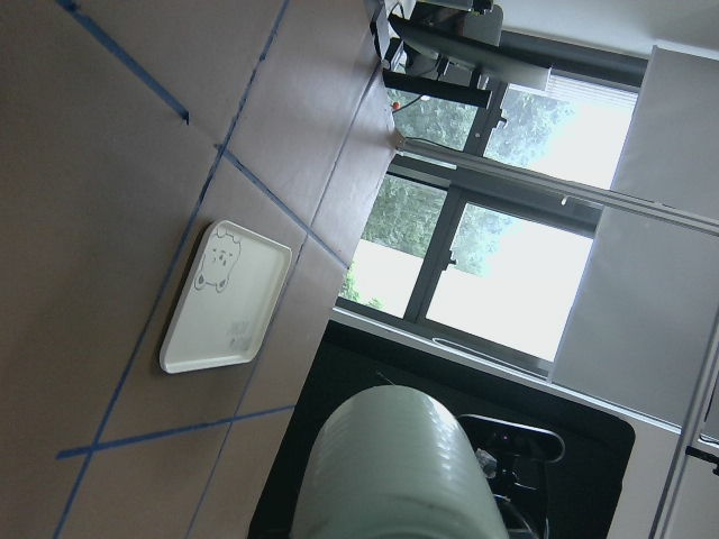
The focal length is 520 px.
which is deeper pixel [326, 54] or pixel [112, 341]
Pixel [326, 54]
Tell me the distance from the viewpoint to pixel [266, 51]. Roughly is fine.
72 cm
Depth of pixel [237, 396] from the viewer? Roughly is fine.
97 cm
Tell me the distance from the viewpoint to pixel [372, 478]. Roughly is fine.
13 cm
